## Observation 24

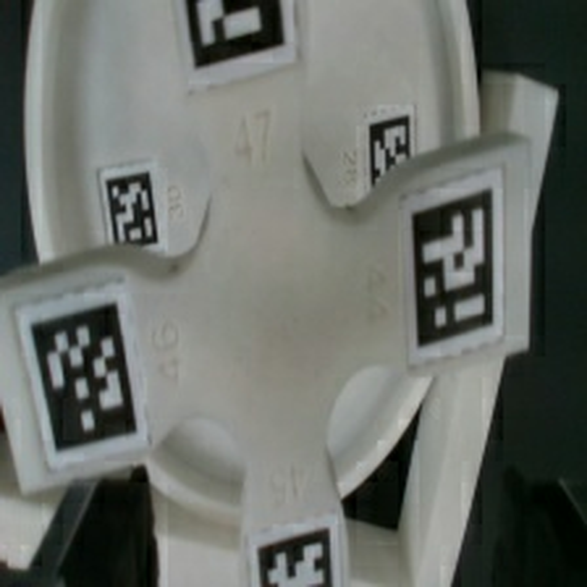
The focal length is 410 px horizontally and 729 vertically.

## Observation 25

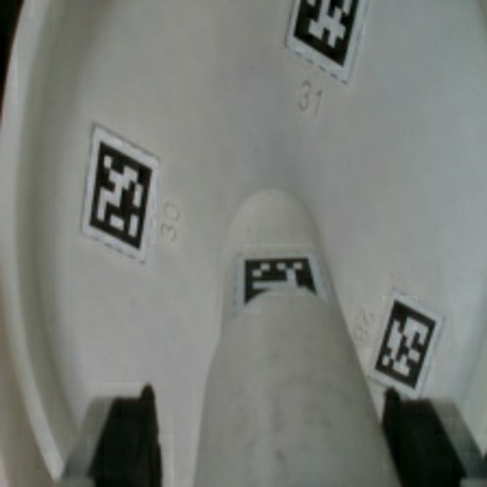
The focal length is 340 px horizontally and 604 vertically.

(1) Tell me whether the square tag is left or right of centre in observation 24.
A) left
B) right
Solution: B
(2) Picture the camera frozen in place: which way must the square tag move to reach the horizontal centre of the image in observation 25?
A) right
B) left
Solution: A
